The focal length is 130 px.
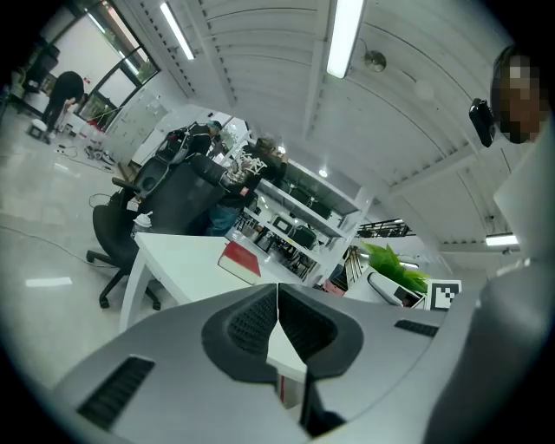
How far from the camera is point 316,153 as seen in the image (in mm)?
2482

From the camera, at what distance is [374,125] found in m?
1.40

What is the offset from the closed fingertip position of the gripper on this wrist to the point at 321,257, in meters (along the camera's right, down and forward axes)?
(0.562, 0.452, 1.504)

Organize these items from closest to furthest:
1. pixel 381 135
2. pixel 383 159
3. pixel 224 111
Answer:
pixel 381 135, pixel 383 159, pixel 224 111

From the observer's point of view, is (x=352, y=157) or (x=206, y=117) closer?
(x=352, y=157)

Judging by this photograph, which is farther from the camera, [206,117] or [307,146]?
[206,117]

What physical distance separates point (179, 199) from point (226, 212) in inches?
15.97

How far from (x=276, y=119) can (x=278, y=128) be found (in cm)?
23.1

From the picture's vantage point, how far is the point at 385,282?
17.1 cm

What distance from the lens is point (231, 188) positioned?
1096 millimetres

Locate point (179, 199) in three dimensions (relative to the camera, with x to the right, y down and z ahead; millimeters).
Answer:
(-769, -157, 885)

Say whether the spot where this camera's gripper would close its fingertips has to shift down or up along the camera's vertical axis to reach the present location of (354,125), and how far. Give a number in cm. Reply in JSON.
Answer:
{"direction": "up", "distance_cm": 152.5}

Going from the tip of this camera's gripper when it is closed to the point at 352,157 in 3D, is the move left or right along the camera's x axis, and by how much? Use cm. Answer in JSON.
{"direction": "right", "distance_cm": 147.0}

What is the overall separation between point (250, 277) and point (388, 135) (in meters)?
2.41

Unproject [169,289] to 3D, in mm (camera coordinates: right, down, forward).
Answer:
(-263, 172, 245)

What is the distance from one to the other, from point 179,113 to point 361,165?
530.9 centimetres

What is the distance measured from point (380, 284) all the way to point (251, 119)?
365.0 centimetres

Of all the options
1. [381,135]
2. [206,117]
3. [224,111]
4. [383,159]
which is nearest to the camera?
[381,135]

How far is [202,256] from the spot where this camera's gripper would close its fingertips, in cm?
46.5

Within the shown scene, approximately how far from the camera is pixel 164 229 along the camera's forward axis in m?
0.81

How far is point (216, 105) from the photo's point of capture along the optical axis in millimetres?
2752

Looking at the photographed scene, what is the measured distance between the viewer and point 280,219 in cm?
174.5

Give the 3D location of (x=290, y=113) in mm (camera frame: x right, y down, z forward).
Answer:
(252, -2076, 2154)

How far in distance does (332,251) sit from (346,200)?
2.659 ft

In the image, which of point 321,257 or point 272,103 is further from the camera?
point 272,103

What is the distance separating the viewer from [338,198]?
1754 millimetres

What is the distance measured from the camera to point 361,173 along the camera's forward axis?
7.505 ft
